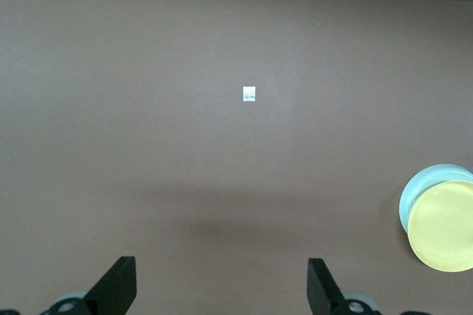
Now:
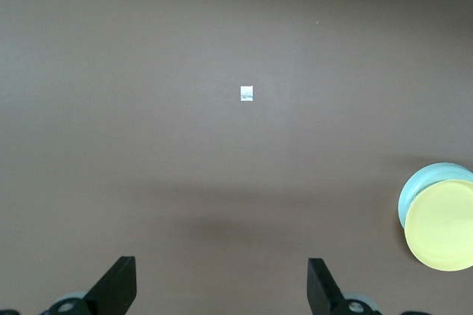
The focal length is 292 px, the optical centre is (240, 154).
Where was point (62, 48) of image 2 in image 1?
[65, 48]
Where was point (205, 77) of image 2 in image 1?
[208, 78]
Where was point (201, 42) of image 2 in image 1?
[203, 42]
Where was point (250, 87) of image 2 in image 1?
[253, 88]
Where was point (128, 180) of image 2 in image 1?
[130, 180]
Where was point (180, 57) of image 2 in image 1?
[183, 57]
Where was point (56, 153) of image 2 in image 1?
[58, 153]
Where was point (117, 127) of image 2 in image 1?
[120, 127]
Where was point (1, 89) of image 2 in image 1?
[3, 88]
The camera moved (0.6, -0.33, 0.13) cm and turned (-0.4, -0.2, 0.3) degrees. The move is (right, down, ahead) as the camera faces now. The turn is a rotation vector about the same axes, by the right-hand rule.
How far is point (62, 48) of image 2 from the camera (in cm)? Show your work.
Match in image 1: (65, 48)
Lens distortion: small
Without the rotation = (65, 48) rotated by (0.4, 0.2, -0.3) degrees = (65, 47)
Parallax in x = 65 - 62 = 3 px, too small to triangulate
Depth ≈ 58.1 cm
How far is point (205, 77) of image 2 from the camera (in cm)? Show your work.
Match in image 1: (208, 78)
Lens distortion: small
Without the rotation = (208, 78) rotated by (0.4, 0.2, -0.3) degrees = (209, 76)
Parallax in x = 209 - 205 = 4 px, too small to triangulate
Depth ≈ 58.2 cm
